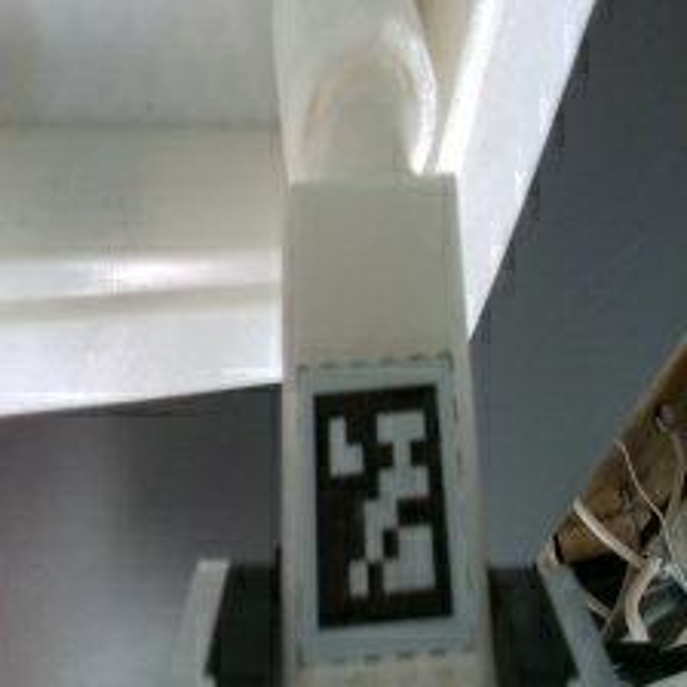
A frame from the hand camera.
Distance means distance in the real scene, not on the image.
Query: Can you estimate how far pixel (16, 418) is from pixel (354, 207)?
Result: 15 centimetres.
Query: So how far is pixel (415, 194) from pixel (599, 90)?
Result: 11 centimetres.
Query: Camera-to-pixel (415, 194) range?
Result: 8 centimetres.
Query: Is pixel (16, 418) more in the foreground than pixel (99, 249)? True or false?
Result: False.
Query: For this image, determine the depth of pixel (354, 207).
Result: 8 centimetres.
